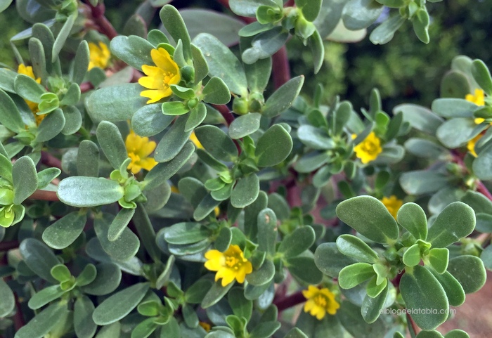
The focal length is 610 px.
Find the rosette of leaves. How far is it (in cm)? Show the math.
Position in the image: (403, 258)
Edges: (322, 244), (485, 275)
Apparent size = √((485 - 322)² + (275 - 244)²) = 166 px
True size ≈ 5.0 cm
Distance from the camera = focal length · true size / apparent size = 610 · 5.0 / 166 = 18.4 cm
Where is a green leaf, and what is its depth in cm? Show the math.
Position in the image: (88, 191)
Edges: (57, 191), (124, 192)
Apparent size = √((124 - 57)² + (192 - 191)²) = 67 px
True size ≈ 2.0 cm
Distance from the camera = focal length · true size / apparent size = 610 · 2.0 / 67 = 18.2 cm
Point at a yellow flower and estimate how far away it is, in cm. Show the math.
Position in the image: (31, 103)
Edges: (24, 65), (39, 124)
Apparent size = √((39 - 24)² + (124 - 65)²) = 61 px
True size ≈ 2.2 cm
Distance from the camera = focal length · true size / apparent size = 610 · 2.2 / 61 = 22.0 cm
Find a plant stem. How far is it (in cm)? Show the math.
Position in the image: (280, 67)
Edges: (277, 88), (282, 46)
Apparent size = √((282 - 277)² + (88 - 46)²) = 42 px
True size ≈ 1.9 cm
Distance from the camera = focal length · true size / apparent size = 610 · 1.9 / 42 = 27.6 cm
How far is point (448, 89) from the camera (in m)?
0.27
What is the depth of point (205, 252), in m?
0.22
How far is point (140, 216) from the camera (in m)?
0.21
